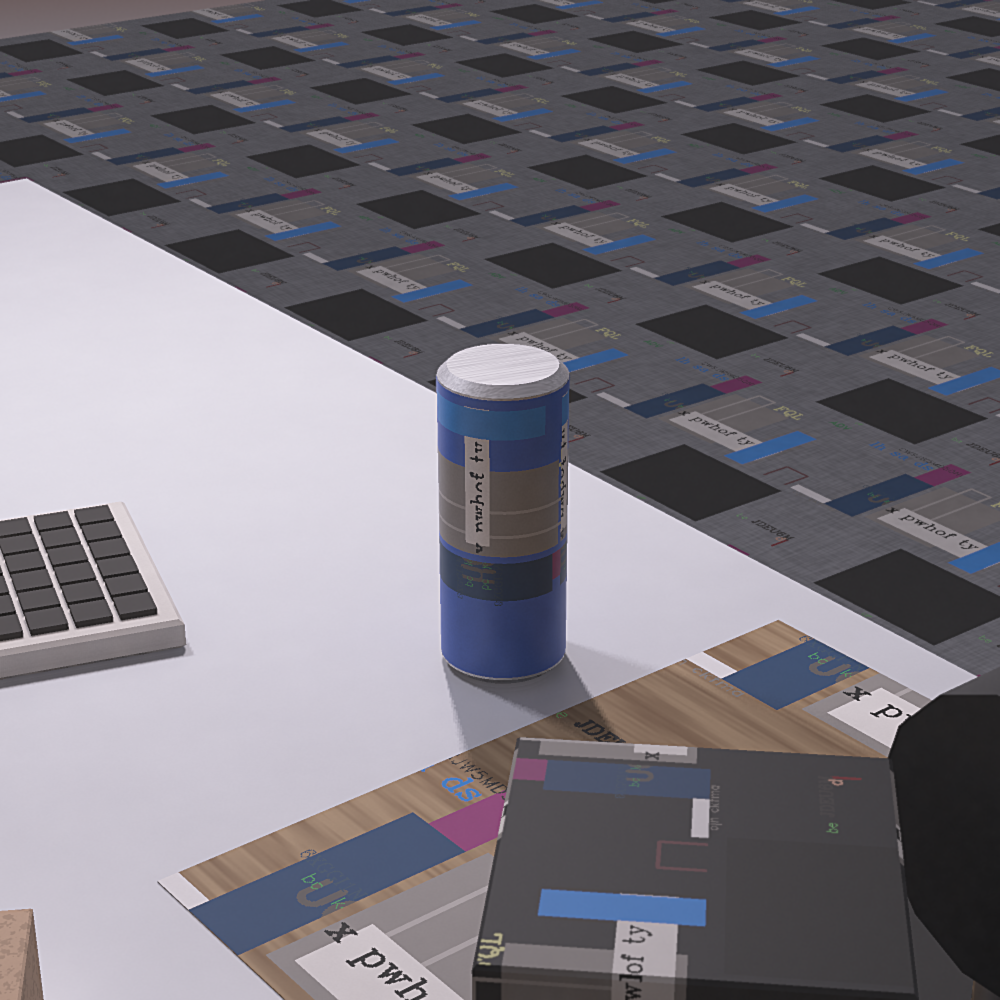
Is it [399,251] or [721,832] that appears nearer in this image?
[721,832]

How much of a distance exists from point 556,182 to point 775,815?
3572mm

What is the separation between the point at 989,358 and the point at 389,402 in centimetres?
209.7

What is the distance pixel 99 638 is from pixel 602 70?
3.99 metres

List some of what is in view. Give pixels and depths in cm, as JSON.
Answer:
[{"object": "can", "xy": [503, 511], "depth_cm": 82.1}]

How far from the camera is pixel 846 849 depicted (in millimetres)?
382

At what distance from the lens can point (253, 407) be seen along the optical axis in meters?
1.13

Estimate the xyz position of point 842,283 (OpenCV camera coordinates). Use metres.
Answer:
(0.561, -0.355, 3.378)

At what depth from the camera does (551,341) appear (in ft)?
10.30

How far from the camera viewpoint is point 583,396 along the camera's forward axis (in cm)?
294.2

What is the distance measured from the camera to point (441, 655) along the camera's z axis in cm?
88.1

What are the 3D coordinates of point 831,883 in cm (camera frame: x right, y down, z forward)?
(6.0, 6.9, 37.2)

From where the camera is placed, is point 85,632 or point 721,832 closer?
point 721,832

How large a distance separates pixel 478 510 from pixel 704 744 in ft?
0.42

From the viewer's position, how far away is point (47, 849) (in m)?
0.75

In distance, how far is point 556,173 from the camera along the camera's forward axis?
395.6cm

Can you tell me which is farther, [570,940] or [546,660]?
[546,660]

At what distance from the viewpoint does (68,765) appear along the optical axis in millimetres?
804
